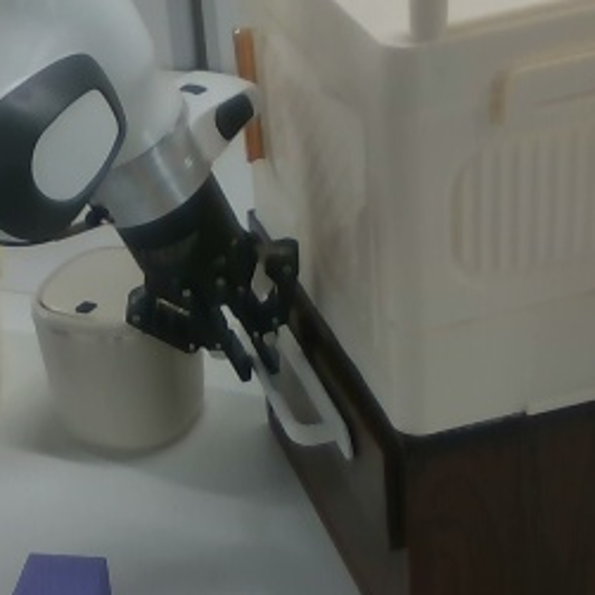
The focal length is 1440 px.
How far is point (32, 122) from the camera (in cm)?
78.9
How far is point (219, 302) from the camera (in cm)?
99.5
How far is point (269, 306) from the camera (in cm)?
101.0
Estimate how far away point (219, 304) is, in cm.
99.7
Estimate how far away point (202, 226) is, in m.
0.928
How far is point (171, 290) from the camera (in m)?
0.990
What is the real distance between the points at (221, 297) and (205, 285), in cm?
1.4
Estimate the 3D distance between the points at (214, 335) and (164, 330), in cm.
3.5
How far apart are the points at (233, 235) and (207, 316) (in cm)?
7.0
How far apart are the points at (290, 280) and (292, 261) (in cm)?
1.6
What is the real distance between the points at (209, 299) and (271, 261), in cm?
5.1
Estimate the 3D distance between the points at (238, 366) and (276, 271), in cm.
9.0
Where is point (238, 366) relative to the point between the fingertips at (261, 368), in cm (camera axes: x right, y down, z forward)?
-1.8, -0.1, -1.6
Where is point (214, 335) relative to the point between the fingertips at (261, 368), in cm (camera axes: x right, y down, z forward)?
-3.6, -2.3, -3.7
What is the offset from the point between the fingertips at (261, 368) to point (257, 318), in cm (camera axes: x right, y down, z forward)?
-0.7, -3.4, -5.1
